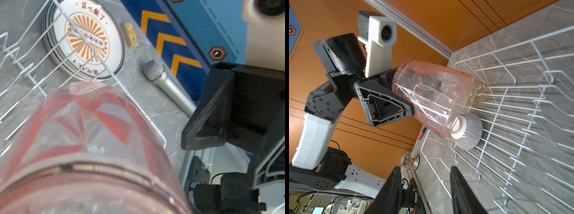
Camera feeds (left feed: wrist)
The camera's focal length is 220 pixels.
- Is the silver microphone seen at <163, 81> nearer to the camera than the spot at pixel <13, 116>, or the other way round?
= spot at pixel <13, 116>
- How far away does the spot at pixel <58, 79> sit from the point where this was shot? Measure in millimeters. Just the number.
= 384
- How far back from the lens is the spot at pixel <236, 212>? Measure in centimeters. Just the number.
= 48.6
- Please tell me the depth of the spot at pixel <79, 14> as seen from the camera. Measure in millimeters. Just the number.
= 422
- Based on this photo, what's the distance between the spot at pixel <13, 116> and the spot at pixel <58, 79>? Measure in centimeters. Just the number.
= 10.9
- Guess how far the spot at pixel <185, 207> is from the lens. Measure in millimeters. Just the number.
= 83
